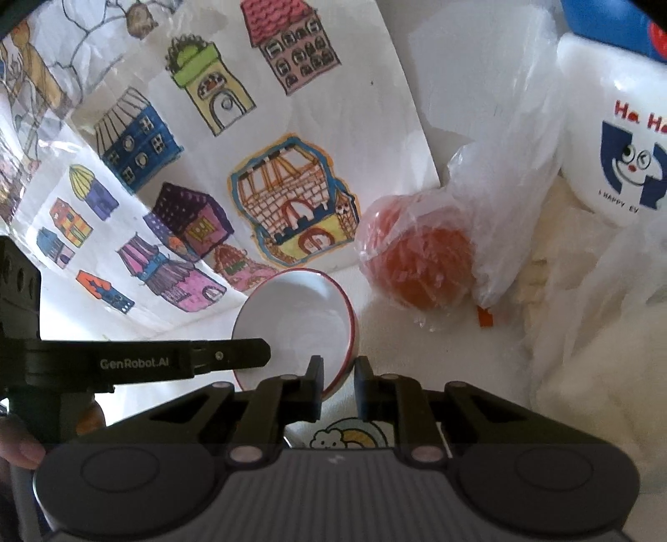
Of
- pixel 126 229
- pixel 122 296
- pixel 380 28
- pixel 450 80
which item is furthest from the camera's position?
pixel 122 296

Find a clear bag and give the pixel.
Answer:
(421,267)

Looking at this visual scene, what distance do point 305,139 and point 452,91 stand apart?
9.4 centimetres

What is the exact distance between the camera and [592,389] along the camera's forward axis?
0.076 m

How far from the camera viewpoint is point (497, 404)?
0.239ft

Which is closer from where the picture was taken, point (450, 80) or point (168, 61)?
point (168, 61)

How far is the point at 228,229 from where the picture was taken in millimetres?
217

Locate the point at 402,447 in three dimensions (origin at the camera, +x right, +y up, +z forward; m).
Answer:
(0.013, -0.033, 0.057)

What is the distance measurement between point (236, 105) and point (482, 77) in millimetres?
142

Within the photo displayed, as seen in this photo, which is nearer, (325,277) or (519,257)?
(519,257)

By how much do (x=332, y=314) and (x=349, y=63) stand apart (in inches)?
5.56

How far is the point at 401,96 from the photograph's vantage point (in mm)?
149

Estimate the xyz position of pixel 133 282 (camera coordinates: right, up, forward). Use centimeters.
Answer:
(-20.2, 0.7, 25.8)

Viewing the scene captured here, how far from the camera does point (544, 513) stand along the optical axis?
32 mm

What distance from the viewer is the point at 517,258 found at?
0.134 metres

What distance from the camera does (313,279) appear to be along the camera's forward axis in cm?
17.6

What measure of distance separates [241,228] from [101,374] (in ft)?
0.482

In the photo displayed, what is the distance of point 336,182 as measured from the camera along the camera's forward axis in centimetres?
19.4
